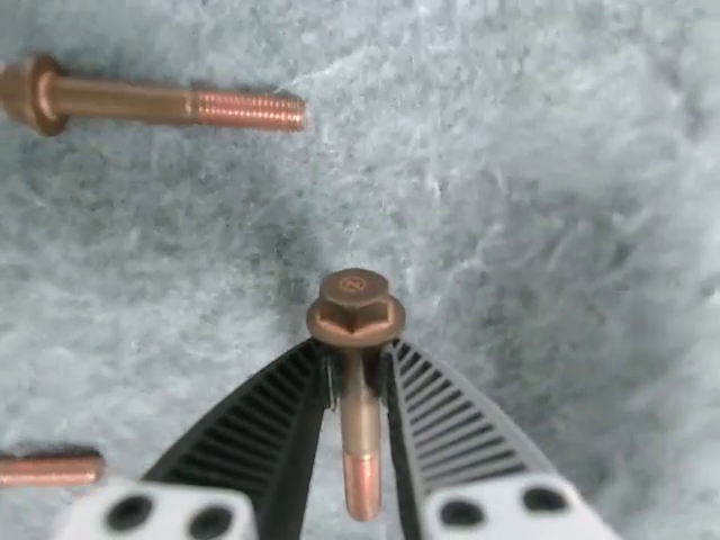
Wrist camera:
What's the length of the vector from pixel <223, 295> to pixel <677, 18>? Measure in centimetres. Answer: about 15.1 cm
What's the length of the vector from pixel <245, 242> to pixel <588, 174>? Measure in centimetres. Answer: about 10.2 cm
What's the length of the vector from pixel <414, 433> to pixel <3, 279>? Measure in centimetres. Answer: about 13.1 cm
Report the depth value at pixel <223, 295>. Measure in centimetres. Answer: about 15.3 cm
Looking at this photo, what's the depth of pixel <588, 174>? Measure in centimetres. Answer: about 14.9 cm
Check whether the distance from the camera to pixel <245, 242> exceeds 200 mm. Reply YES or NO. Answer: NO
